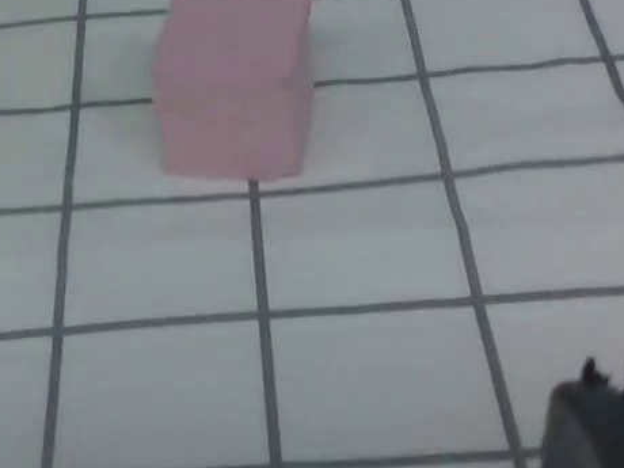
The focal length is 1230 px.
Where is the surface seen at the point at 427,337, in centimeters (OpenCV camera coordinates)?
(2.4, 2.1, 26.5)

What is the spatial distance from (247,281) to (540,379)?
66 mm

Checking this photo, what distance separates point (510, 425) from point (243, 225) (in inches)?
3.06

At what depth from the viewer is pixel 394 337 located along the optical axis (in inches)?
10.47

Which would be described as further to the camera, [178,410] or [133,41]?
[133,41]

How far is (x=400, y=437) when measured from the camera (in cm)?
25.0

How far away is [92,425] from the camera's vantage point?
0.258m

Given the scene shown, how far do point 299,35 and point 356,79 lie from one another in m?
0.030

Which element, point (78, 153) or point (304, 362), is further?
point (78, 153)

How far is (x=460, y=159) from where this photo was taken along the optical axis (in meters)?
0.296

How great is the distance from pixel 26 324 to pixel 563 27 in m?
0.154

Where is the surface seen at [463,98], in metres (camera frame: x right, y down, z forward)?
(0.037, -0.033, 0.309)

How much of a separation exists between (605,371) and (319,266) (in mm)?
64

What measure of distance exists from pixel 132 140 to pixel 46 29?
5.7 centimetres

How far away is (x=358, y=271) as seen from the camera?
0.278 metres

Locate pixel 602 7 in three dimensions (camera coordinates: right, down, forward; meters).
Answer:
(0.073, -0.058, 0.324)

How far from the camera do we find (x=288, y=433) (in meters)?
0.253

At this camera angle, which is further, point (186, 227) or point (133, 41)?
point (133, 41)

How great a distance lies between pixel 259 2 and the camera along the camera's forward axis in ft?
0.977

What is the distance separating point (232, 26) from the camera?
0.973ft

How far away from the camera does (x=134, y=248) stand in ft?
0.947
